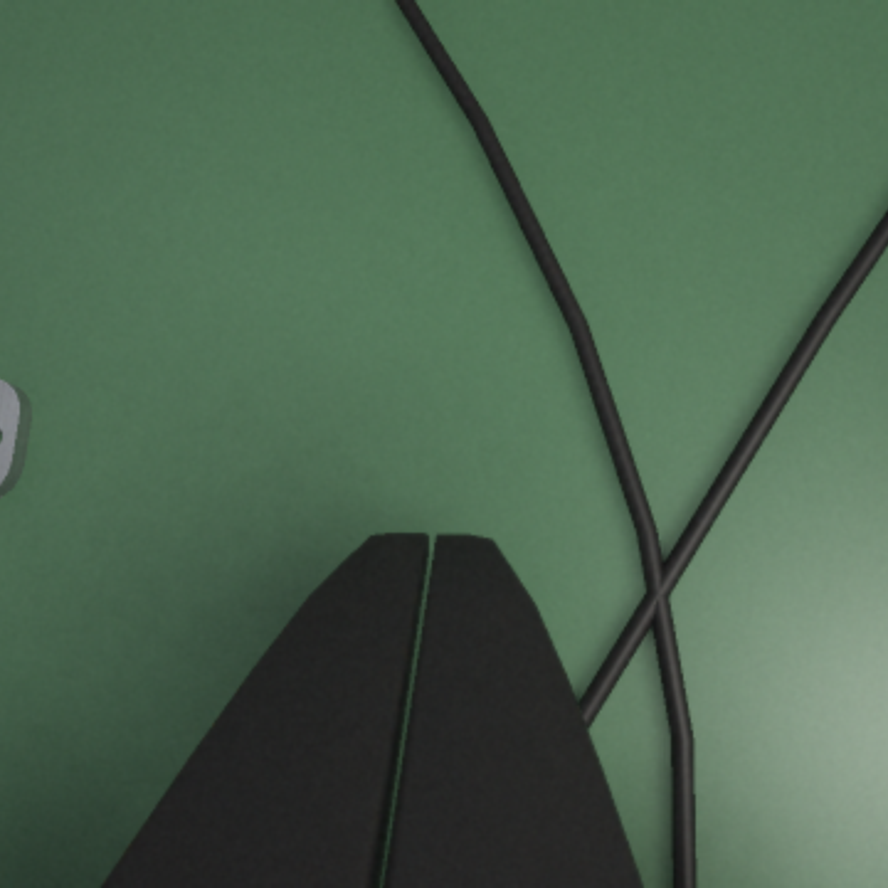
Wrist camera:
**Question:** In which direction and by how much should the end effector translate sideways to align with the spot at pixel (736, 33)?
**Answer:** 4.9 centimetres right or so.

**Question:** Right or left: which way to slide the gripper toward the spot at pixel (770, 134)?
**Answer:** My answer: right.

